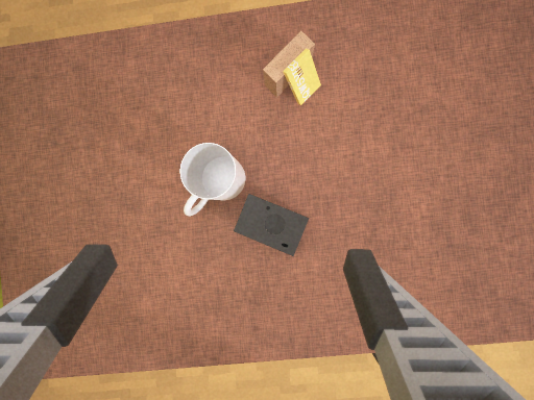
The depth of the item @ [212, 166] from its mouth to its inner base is 10 cm.
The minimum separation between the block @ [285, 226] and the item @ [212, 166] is 2 cm.
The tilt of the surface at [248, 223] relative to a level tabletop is 0 deg.
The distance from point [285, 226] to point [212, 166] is 17 cm.
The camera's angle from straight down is 3 deg.
